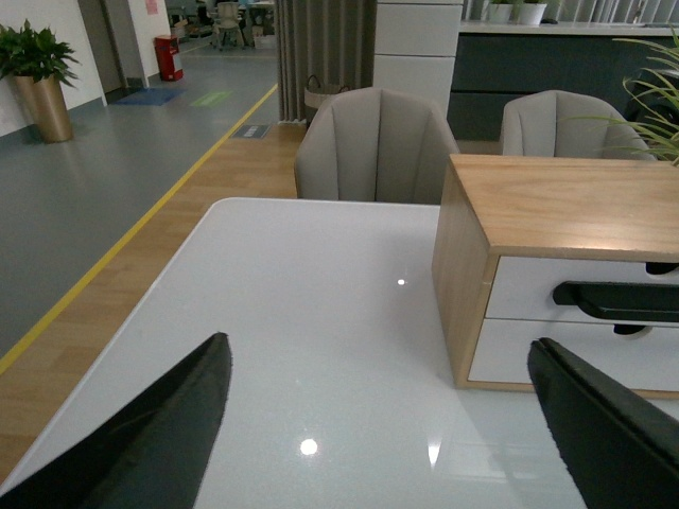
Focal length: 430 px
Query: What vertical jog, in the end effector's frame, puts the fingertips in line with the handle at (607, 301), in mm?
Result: 171 down
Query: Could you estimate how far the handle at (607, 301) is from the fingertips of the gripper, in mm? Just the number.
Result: 400
